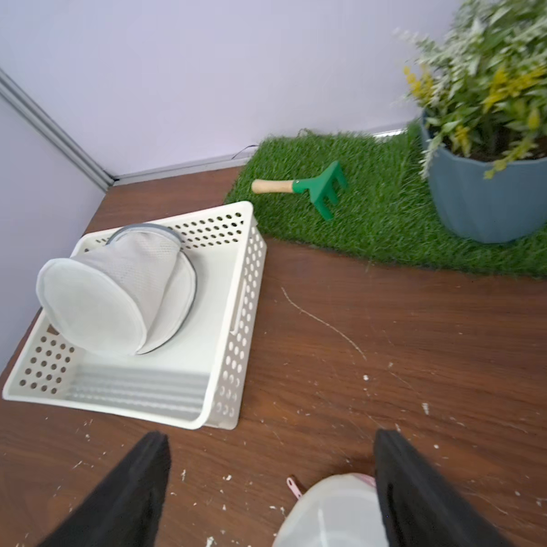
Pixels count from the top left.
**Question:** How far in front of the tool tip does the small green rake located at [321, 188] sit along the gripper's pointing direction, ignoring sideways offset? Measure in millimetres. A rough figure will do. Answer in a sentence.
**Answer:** Along where the gripper points, the separation between its tips and the small green rake located at [321, 188] is 358 millimeters.

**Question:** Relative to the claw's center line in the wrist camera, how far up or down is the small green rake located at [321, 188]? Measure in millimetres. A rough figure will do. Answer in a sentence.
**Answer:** In the wrist view, the vertical jog that puts the tool tip in line with the small green rake located at [321, 188] is 1 millimeter up.

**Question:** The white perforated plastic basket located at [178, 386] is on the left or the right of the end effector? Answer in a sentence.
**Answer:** Relative to the end effector, the white perforated plastic basket located at [178, 386] falls on the left.

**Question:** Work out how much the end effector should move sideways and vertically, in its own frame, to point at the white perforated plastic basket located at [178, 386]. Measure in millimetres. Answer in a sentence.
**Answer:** In gripper coordinates, pointing the fingers straight at the white perforated plastic basket located at [178, 386] calls for a shift of 109 millimeters to the left and 218 millimeters down.

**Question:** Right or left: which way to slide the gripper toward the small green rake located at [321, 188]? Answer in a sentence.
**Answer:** In this image, the small green rake located at [321, 188] sits on the gripper's right.

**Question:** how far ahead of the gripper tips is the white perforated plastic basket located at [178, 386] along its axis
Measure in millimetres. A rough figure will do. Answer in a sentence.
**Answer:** Along where the gripper points, the separation between its tips and the white perforated plastic basket located at [178, 386] is 240 millimeters.

